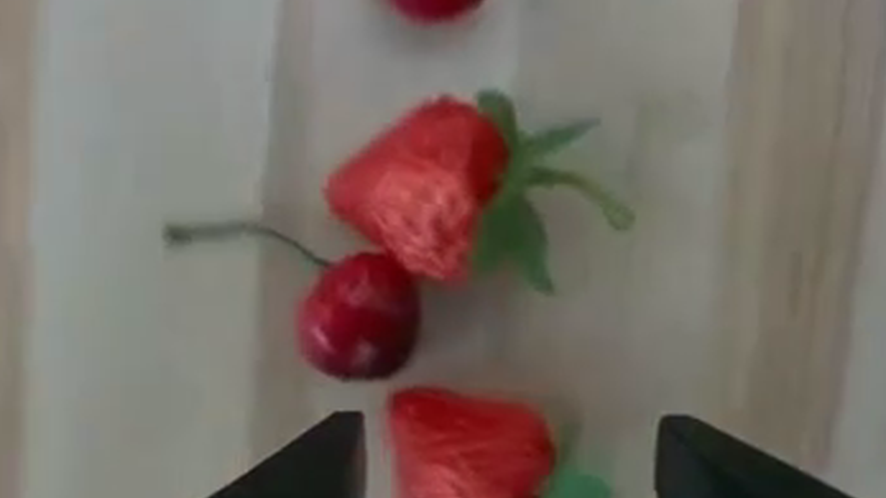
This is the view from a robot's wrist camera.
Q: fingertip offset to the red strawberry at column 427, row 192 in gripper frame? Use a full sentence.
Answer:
The move is 1.2 cm to the left, 2.5 cm up and 4.3 cm forward.
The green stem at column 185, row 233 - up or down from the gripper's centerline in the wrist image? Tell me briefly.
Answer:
Up in the wrist-cam view.
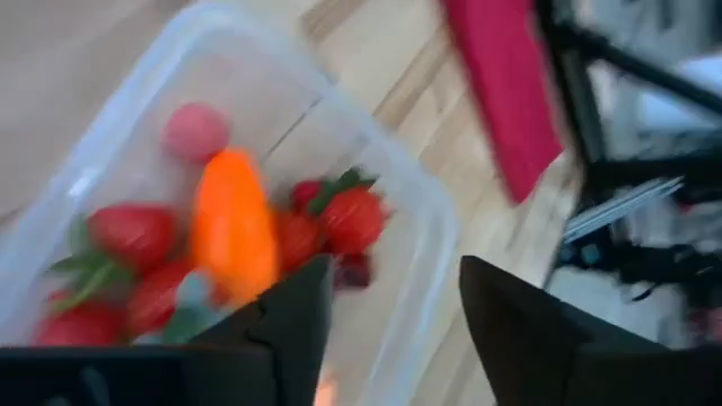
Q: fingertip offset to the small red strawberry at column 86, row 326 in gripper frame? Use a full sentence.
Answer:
The move is 11.2 cm to the left, 3.1 cm down and 1.2 cm forward.
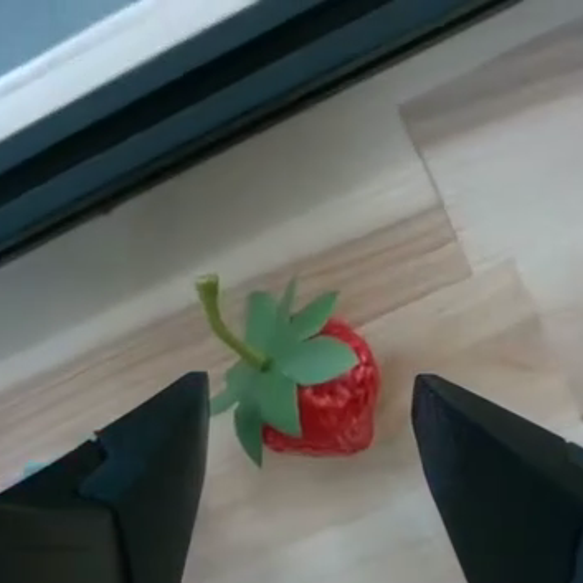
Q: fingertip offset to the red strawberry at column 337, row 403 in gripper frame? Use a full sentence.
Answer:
The move is 0.7 cm to the right, 0.8 cm down and 1.1 cm forward.
